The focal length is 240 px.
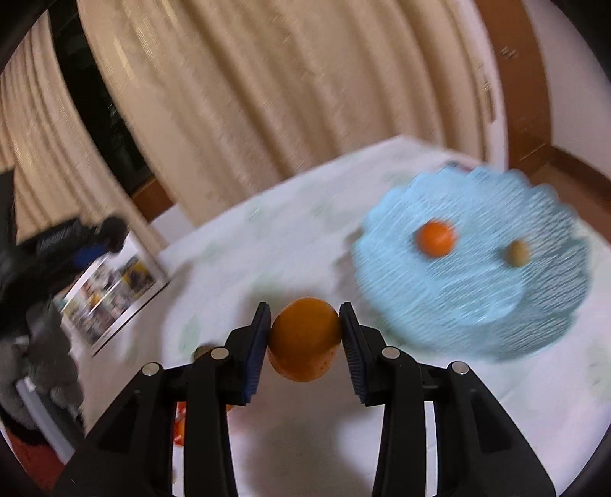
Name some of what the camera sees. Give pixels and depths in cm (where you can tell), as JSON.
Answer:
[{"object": "light blue lattice basket", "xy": [477, 306], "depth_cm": 15.1}, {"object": "small brownish fruit", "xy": [518, 252]}, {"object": "small orange fruit", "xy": [436, 239], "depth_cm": 18.9}]

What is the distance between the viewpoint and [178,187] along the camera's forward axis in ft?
1.916

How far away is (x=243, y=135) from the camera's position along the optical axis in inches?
24.57

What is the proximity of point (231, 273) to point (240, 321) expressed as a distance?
0.326 feet

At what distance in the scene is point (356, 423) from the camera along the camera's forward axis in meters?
0.132

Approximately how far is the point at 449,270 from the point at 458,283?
0.017 meters

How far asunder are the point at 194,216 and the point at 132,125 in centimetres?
33.7

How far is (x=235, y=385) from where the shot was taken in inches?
2.53

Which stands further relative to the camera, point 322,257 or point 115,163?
point 115,163

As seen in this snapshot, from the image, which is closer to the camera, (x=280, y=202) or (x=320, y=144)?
(x=280, y=202)

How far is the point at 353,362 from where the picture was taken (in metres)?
0.085

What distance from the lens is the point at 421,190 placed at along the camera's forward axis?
0.226m

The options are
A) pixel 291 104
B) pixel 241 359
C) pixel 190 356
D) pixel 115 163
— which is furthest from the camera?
pixel 115 163

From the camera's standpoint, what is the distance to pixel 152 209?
26.82 inches

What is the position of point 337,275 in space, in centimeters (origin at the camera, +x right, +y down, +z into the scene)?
(3.7, 2.7, 25.1)

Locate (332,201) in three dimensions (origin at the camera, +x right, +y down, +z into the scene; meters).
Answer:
(0.046, -0.078, 0.368)

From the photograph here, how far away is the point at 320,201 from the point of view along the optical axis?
1.265 feet

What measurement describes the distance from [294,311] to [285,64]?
66.9cm
